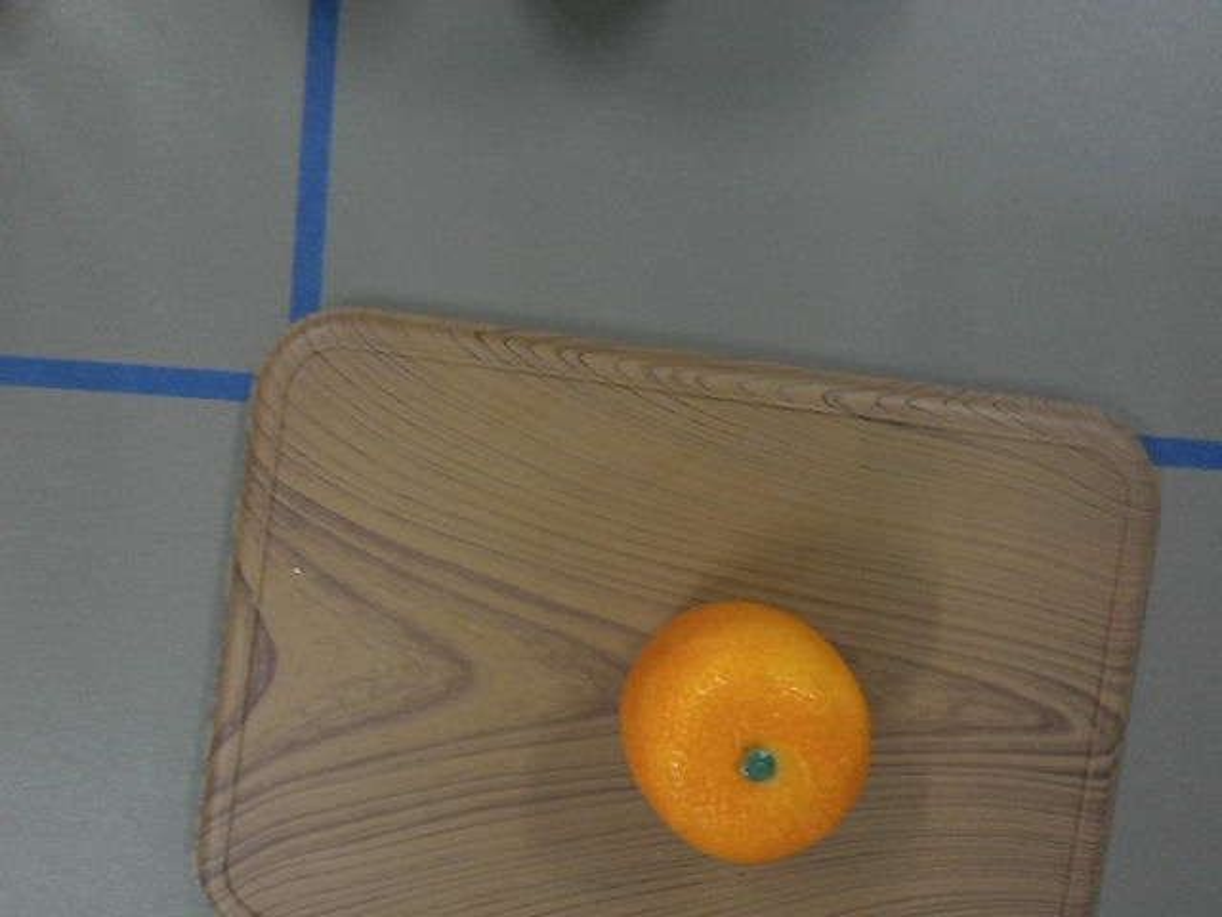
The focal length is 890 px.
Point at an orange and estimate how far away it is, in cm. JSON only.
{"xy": [745, 715], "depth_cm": 24.2}
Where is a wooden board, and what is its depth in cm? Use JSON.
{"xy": [482, 507], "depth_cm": 29.3}
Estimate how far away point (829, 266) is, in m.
0.299
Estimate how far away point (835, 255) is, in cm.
29.9
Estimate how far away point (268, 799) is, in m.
0.295
